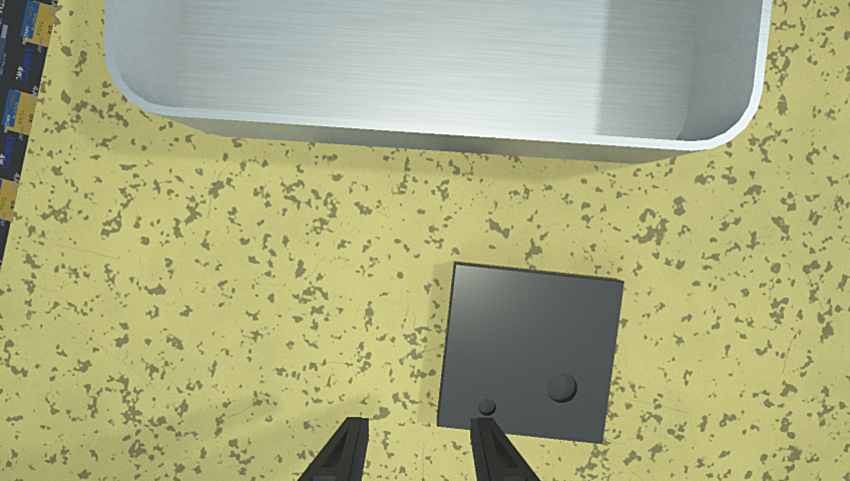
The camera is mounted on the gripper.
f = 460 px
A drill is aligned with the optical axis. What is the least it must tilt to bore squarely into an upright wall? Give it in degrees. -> 86°.
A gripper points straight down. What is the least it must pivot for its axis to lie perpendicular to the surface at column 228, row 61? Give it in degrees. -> 0°.
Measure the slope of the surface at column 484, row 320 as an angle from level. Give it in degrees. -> 0°.
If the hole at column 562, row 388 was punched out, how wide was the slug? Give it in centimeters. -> 1 cm.
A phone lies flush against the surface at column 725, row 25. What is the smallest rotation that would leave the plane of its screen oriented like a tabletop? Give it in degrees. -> 90°.
